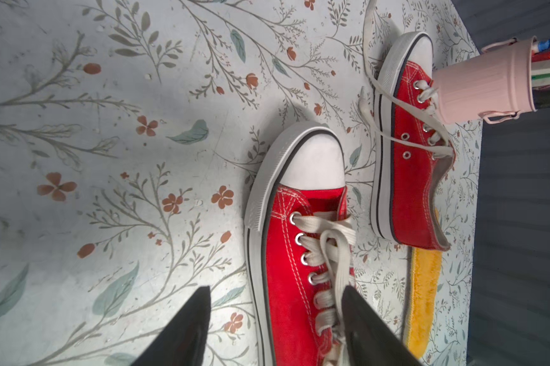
Q1. Alignment to the red sneaker at (x=414, y=150), two components please: lateral and vertical. A rough figure will do.
A1. right: 16 cm, up: 1 cm

Q2. How far ahead of the fingertips, along the gripper's axis, is the red sneaker at (x=414, y=150)? A rough figure will do.
A2. approx. 16 cm

Q3. Determine whether the shoe at (x=298, y=229) is within 10 cm of the end-effector fingertips.
A3. yep

